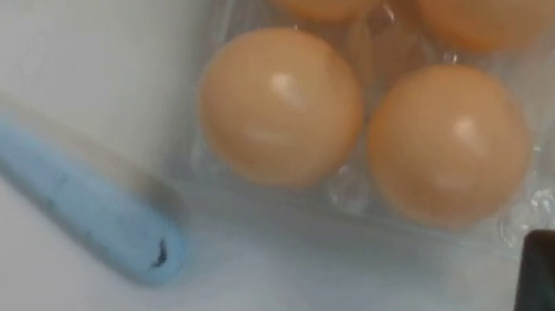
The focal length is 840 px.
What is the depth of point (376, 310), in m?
0.287
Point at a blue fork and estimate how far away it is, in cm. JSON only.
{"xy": [43, 169], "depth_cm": 31.4}
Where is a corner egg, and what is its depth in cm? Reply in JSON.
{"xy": [448, 143], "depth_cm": 21.8}
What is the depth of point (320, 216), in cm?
29.3
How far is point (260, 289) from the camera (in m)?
0.296
